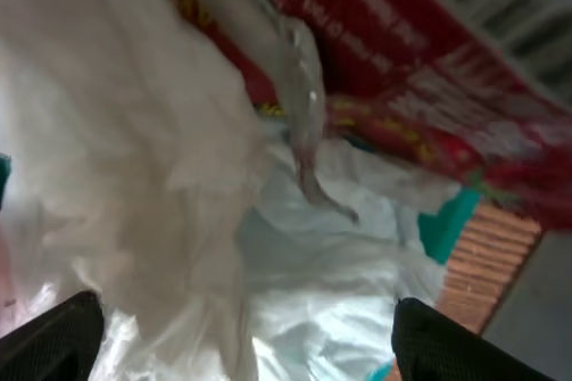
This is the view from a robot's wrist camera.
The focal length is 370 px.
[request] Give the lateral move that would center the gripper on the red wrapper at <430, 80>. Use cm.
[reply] 2.3 to the right
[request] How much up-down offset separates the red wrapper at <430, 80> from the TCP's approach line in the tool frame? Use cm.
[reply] 6.4 up
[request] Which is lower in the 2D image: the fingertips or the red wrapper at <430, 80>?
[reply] the fingertips
